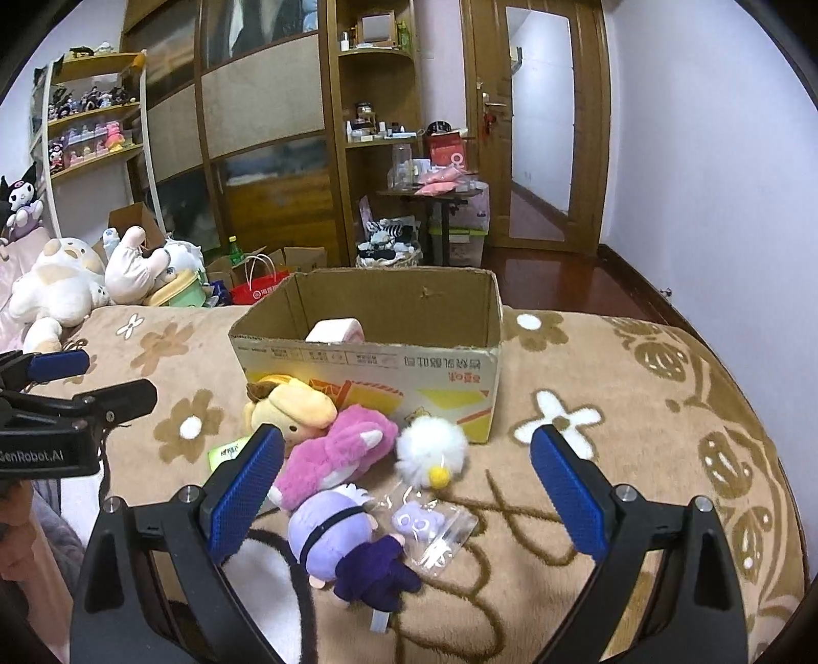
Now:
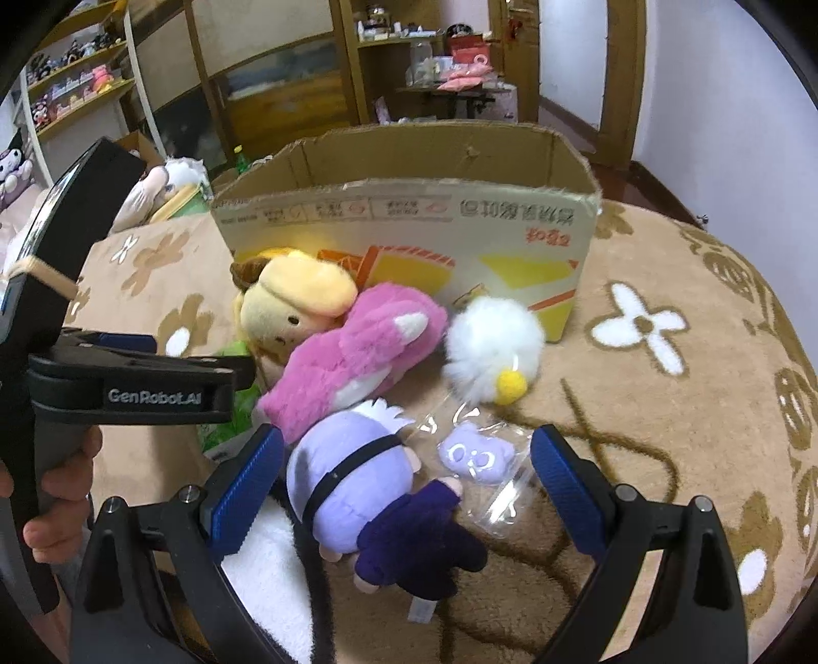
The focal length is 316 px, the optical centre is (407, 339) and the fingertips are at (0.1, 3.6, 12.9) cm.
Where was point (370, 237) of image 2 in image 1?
[346, 375]
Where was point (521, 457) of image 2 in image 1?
[449, 523]
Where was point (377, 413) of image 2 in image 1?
[349, 493]
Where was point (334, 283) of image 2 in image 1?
[321, 407]
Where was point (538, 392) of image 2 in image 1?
[466, 479]
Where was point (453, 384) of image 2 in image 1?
[402, 475]
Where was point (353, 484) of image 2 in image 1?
[333, 532]
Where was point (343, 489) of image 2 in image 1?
[327, 535]
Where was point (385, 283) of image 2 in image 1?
[356, 405]
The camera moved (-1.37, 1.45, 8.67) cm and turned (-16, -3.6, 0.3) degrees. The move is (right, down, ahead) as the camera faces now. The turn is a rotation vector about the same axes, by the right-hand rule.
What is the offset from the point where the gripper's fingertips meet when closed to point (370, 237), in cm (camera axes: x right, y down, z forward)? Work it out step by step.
Match in image 1: (346, 375)
Lens distortion: too large to triangulate
Depth ≈ 16.8 cm
Right of the camera ≈ -2.1 cm
Down from the camera ≈ -5.6 cm
Offset = (right, down, depth) − fingertips = (-2.1, -5.6, 16.8) − (0.1, 3.6, 12.9) = (-2.2, -9.2, 3.9) cm
Between the fingers? no
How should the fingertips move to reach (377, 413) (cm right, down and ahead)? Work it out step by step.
Match in image 1: (349, 493)
Lens distortion: too large to triangulate
Depth ≈ 15.3 cm
Right of the camera = (x − centre x) × depth / focal length = (377 − 407) × 15.3 / 316 = -1.5 cm
Down from the camera = (y − centre y) × depth / focal length = (413 − 339) × 15.3 / 316 = 3.6 cm
Offset = (right, down, depth) − fingertips = (-1.5, 3.6, 15.3) − (0.1, 3.6, 12.9) = (-1.6, 0.0, 2.4) cm
Between the fingers? no
